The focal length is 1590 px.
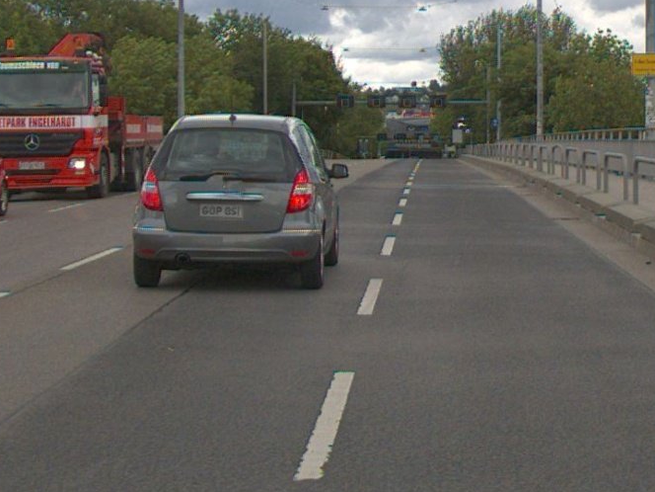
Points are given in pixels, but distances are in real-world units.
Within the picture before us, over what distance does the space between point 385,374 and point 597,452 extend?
256 cm

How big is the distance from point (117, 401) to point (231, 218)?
4.90 m

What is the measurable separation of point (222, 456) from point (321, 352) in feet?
11.6

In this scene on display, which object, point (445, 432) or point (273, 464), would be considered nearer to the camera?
point (273, 464)

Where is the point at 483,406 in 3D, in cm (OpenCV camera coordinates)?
(89, 87, 912)

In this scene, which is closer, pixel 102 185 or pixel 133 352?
pixel 133 352

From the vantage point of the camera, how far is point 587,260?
62.0 feet

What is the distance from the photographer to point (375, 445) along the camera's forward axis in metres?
8.00

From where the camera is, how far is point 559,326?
12.6 metres

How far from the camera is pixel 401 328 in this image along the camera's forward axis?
41.2 ft

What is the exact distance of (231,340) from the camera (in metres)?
11.8

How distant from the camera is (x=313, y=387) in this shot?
9741mm

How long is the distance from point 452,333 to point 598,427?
3.79 metres

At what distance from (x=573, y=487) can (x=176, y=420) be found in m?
2.54

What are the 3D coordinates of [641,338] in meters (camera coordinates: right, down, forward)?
(2.37, 0.67, 11.96)

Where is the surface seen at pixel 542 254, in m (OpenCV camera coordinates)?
(2.67, 0.11, 19.79)

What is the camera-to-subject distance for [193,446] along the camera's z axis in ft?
26.2

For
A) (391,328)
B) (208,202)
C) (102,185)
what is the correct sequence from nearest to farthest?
1. (391,328)
2. (208,202)
3. (102,185)

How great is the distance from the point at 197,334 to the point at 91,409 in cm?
319

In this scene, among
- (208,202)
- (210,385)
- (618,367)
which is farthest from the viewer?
(208,202)

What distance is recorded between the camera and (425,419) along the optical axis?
8691mm

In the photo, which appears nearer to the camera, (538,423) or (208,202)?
(538,423)

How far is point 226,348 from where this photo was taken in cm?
1147
